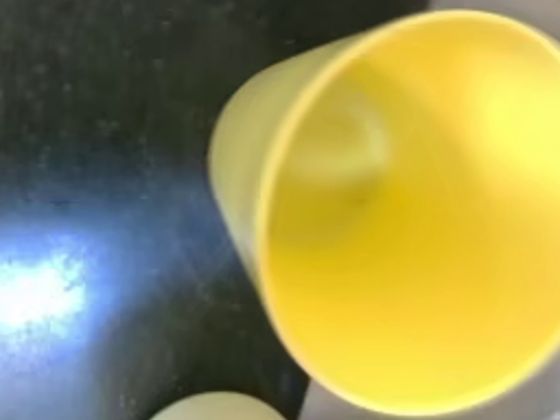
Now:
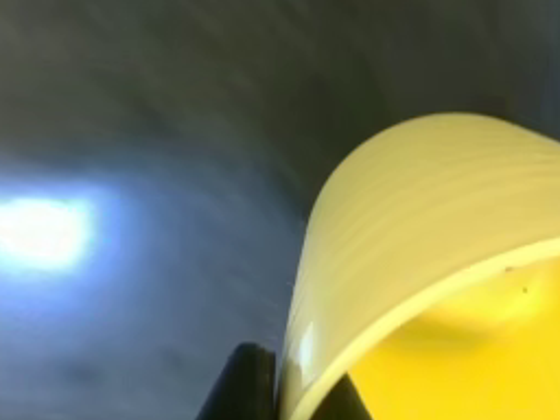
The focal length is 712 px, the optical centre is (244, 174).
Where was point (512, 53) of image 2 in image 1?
out of view
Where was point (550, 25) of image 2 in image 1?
out of view
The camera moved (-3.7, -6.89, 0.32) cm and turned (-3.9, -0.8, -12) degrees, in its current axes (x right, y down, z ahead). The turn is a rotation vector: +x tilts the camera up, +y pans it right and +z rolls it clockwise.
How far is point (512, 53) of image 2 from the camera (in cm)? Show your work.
Same point in image 1: out of view, so can't triangulate
Depth ~ 18.8 cm
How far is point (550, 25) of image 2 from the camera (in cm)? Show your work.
Same point in image 1: out of view, so can't triangulate
Depth ~ 18.8 cm
